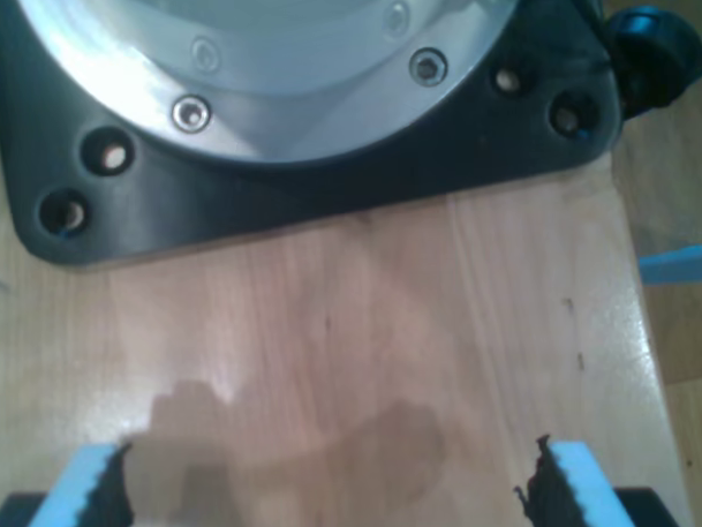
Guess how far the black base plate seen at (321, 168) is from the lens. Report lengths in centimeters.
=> about 15.5 centimeters
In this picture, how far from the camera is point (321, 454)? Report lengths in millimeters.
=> about 170 millimeters
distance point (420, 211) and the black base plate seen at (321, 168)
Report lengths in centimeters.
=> about 3.0 centimeters
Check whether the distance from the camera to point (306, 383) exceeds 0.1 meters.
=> yes
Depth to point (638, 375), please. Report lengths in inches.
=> about 6.8 inches
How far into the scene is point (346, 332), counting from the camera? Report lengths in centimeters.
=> about 17.1 centimeters
